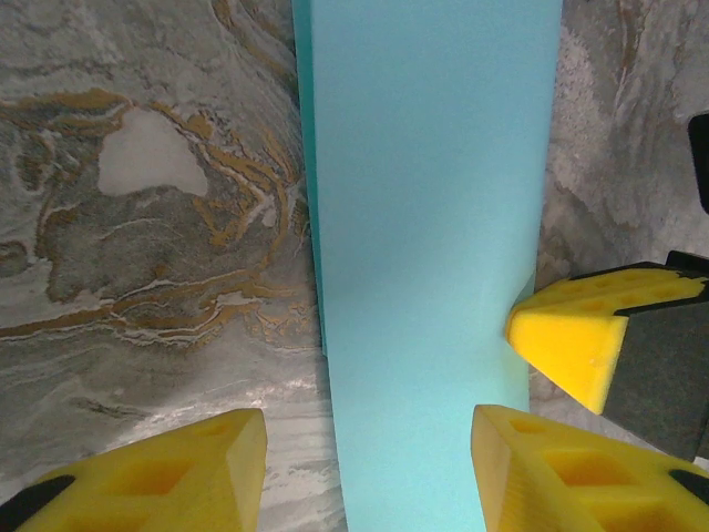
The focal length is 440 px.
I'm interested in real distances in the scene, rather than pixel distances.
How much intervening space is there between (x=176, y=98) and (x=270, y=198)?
3.0cm

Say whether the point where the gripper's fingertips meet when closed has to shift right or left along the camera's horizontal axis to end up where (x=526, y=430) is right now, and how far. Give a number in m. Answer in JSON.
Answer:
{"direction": "right", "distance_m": 0.029}

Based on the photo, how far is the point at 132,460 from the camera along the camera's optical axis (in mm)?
69

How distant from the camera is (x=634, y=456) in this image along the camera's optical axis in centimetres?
6.6

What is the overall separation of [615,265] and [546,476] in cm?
18.7

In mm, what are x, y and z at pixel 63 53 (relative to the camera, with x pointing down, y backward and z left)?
(-39, -80, 55)

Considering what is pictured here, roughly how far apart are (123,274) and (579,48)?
6.97 inches

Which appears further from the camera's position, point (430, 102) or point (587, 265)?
point (587, 265)

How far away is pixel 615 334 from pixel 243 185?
122 mm

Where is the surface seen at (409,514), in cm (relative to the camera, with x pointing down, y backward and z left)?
(9.2, -16.1, -1.8)

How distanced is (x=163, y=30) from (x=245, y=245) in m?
0.048

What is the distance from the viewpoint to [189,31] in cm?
9.1

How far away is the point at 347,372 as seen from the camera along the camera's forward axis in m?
0.132

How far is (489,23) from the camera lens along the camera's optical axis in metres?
0.135

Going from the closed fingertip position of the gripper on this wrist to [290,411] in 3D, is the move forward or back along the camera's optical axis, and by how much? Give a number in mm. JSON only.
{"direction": "forward", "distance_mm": 30}

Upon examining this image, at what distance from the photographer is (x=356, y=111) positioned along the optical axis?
0.378 ft

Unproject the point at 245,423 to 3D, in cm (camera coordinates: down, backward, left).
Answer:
(2.9, -8.1, 2.1)

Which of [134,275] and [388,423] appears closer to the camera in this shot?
[134,275]

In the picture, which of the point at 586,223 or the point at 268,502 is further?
the point at 586,223

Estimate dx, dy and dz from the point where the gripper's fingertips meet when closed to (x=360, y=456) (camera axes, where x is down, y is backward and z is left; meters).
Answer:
(0.027, -0.048, 0.001)

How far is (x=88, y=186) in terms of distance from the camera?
0.086 metres

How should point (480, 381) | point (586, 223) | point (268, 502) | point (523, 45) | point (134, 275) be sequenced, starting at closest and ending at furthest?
1. point (134, 275)
2. point (268, 502)
3. point (523, 45)
4. point (480, 381)
5. point (586, 223)

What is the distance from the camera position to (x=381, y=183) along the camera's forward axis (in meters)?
0.124

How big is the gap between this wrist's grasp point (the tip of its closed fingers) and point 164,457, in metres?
0.040

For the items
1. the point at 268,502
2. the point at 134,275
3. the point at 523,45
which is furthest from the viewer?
the point at 523,45

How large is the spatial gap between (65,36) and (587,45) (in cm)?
17.5

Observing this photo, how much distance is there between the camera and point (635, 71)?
192mm
